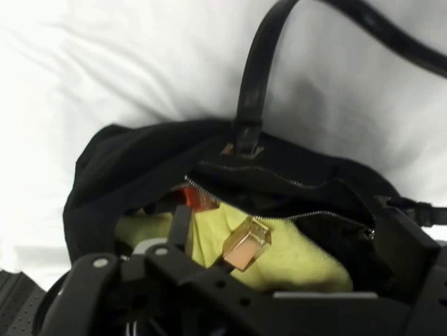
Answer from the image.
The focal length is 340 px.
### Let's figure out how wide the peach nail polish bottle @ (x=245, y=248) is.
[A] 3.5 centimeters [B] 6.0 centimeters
[A]

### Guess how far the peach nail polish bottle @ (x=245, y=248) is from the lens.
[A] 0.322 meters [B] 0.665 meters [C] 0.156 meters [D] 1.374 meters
[A]

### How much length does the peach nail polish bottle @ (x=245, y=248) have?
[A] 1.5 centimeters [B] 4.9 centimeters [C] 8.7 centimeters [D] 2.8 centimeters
[B]

